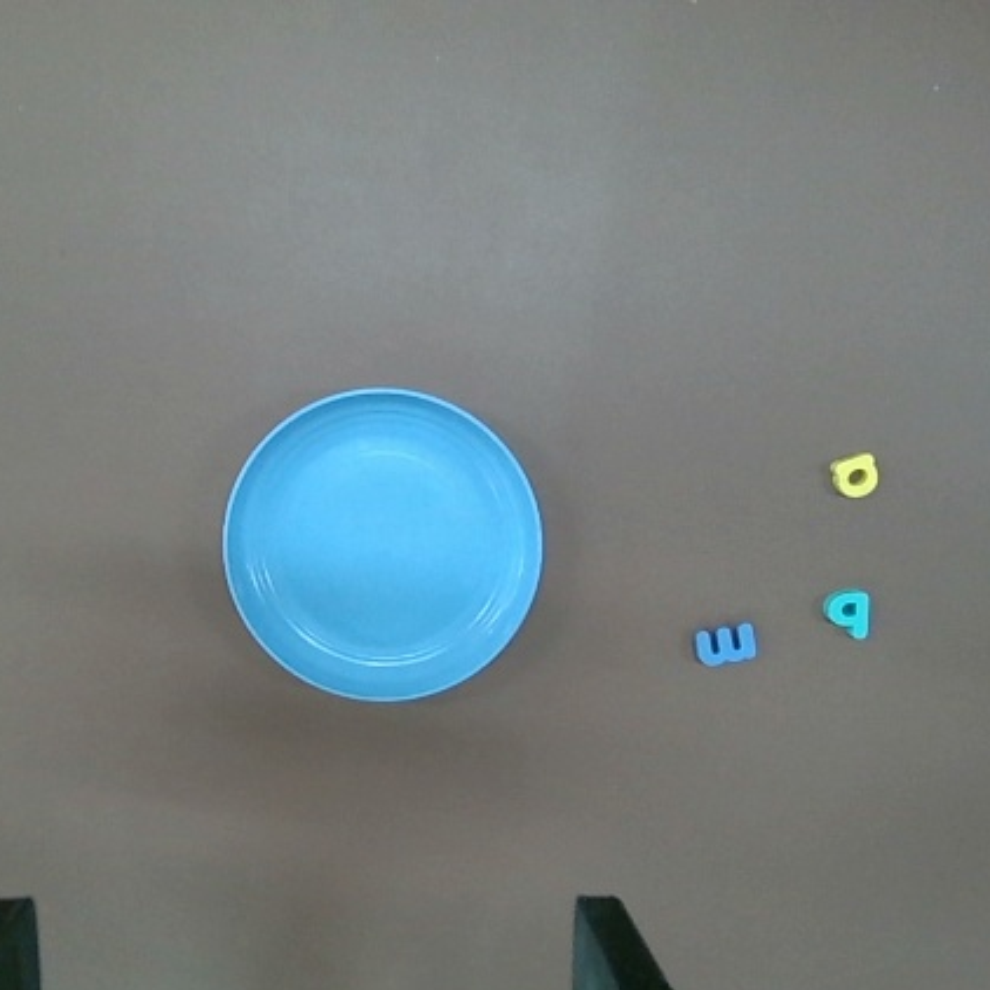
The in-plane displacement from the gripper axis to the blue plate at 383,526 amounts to 2 cm to the right and 6 cm up.
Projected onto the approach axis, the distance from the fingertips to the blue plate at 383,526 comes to 42 cm.
